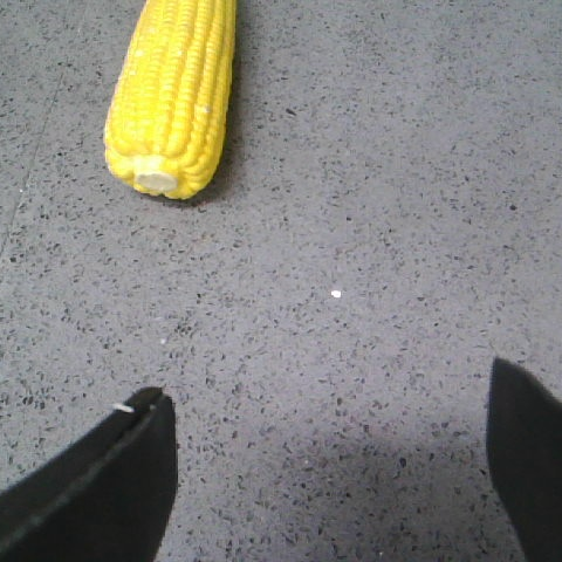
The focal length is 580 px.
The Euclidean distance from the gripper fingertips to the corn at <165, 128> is 17.1 cm.
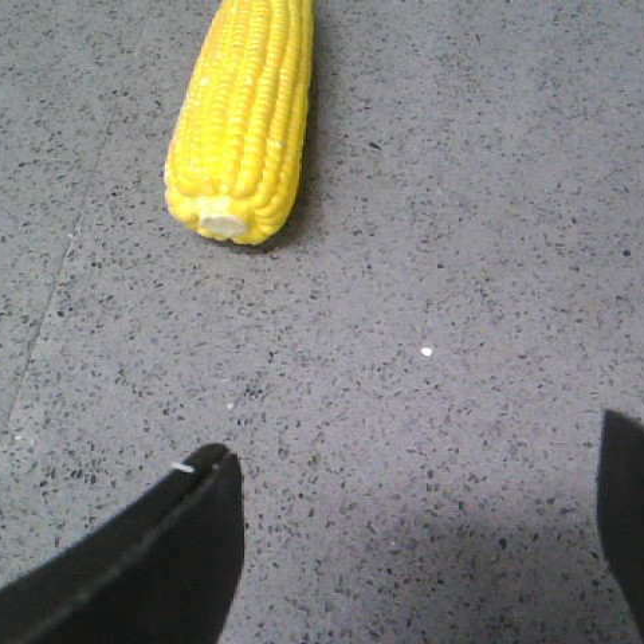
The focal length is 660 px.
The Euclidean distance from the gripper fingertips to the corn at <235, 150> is 17.5 cm.
